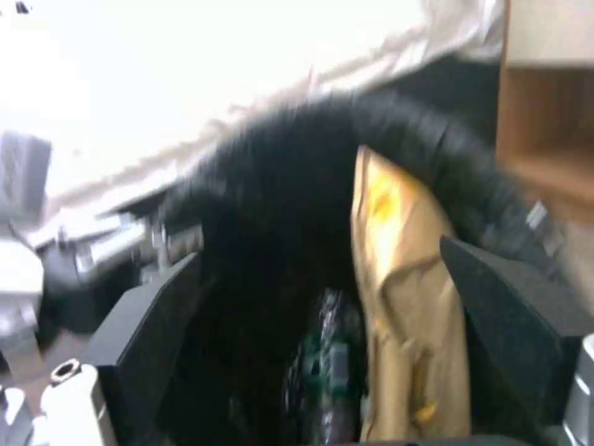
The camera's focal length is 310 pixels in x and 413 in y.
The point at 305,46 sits 61.9 centimetres from the camera.
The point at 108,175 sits 56.2 centimetres from the camera.
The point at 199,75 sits 57.0 centimetres from the camera.
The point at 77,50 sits 50.5 centimetres from the camera.
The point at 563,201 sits 71.8 centimetres from the camera.
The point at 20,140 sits 15.7 centimetres from the camera.
